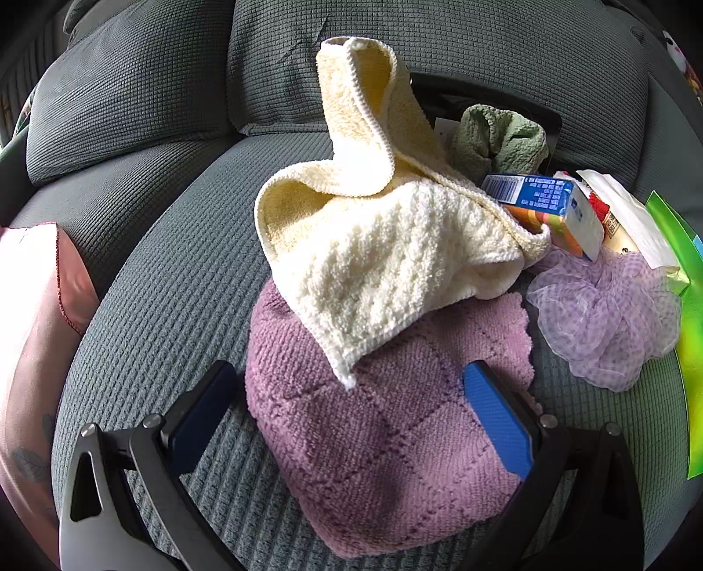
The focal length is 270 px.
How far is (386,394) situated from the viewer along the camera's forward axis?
88 mm

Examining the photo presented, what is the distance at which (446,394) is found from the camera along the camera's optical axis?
96mm

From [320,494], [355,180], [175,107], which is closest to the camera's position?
[320,494]

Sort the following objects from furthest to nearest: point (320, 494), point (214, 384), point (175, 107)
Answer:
point (175, 107), point (214, 384), point (320, 494)

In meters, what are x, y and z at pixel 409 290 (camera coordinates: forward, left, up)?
(0.093, -0.020, -0.001)

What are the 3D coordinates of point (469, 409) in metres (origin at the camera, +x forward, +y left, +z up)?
(0.093, -0.047, -0.048)

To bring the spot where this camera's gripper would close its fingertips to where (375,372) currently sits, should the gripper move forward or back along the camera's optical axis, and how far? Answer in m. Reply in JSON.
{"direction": "back", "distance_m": 0.041}

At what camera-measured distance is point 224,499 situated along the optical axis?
0.070 meters

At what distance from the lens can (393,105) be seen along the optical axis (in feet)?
0.365

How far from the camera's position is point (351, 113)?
88mm

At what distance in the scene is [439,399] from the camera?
94 millimetres

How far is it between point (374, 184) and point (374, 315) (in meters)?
0.056

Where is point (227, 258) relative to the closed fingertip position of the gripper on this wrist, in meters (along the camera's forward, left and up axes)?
(0.017, 0.073, 0.052)

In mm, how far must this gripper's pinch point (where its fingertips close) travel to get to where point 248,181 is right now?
170

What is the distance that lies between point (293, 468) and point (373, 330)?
5.4 cm

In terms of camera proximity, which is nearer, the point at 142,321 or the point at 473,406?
the point at 473,406

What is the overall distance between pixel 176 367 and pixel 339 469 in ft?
0.288

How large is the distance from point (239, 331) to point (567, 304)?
15.7cm

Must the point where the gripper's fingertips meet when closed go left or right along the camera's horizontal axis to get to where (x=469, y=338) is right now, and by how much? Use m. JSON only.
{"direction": "right", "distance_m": 0.052}

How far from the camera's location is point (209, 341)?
0.373 ft

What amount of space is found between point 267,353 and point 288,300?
0.020 metres

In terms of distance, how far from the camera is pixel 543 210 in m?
0.101

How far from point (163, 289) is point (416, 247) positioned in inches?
5.61

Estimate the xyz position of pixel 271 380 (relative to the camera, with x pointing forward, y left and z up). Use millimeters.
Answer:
(82, 26, -30)

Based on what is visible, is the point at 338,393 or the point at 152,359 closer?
the point at 338,393

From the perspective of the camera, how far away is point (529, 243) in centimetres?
9.5
